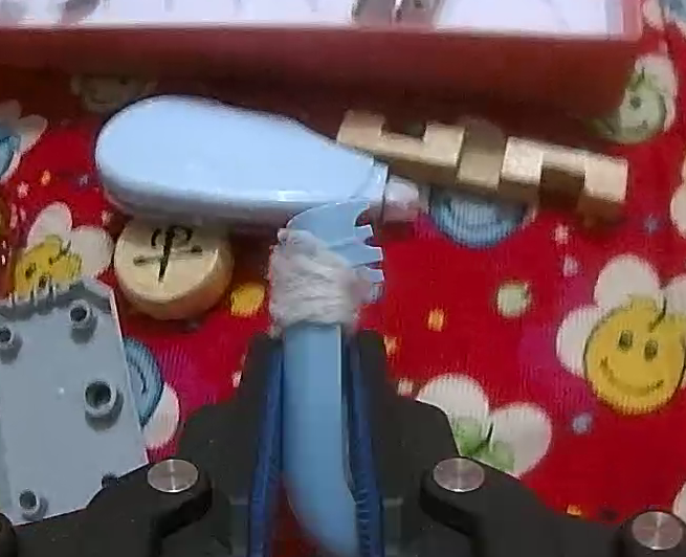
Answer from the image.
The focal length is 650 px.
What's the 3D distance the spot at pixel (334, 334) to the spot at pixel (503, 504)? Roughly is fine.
0.05 metres
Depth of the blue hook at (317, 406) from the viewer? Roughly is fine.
0.11 metres
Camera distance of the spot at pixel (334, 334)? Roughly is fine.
0.11 metres
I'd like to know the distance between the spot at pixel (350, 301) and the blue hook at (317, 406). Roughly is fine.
0.02 metres
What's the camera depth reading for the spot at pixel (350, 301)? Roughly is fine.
0.12 metres
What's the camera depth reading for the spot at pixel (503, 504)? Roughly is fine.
0.08 metres
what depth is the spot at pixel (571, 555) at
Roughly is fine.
0.07 metres
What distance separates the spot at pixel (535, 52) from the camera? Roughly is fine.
0.15 metres
